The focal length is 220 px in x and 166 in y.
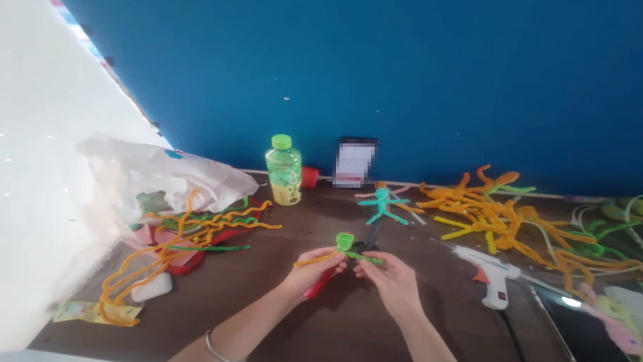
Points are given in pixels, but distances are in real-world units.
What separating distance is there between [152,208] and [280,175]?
27.4cm

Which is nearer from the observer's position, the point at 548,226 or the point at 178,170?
the point at 178,170

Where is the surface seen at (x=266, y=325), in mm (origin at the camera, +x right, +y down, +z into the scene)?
(-72, 254, 267)

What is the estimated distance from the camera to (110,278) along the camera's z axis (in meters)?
0.293

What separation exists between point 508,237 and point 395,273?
27.2cm

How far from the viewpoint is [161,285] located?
1.074ft

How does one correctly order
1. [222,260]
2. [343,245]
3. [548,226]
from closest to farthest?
1. [343,245]
2. [222,260]
3. [548,226]

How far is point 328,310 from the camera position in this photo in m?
0.334

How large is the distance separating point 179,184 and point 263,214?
178 millimetres

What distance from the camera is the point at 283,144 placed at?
359mm

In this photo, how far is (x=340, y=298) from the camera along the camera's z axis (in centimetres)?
34.3

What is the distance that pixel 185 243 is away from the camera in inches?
15.40

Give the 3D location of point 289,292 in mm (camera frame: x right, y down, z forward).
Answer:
(-46, 211, 295)

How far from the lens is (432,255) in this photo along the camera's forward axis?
0.421 metres

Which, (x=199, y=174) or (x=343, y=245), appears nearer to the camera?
(x=343, y=245)

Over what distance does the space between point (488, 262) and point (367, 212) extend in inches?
9.30

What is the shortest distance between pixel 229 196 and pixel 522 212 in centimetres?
64.1

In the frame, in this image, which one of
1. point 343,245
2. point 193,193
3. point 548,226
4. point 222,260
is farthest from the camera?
point 548,226

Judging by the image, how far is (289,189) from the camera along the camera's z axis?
43.3 cm

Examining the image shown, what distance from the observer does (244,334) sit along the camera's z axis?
0.253m

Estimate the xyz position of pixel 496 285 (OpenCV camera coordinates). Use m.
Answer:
(0.289, 0.231, 0.369)

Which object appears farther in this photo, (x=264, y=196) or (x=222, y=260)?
(x=264, y=196)

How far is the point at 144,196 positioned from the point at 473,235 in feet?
2.202
